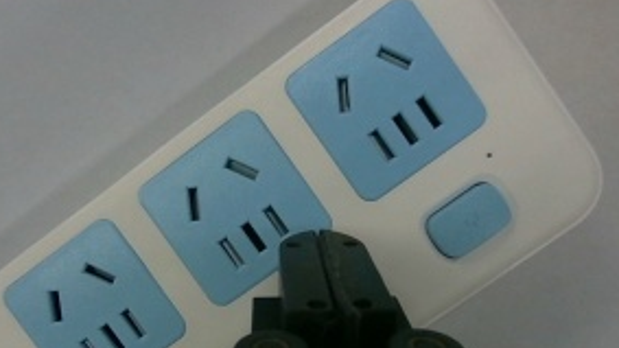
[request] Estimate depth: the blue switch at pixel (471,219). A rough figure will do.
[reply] approx. 11cm
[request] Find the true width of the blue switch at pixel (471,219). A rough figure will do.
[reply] approx. 1cm
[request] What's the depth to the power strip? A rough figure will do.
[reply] approx. 11cm
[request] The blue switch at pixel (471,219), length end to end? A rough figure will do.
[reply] approx. 2cm
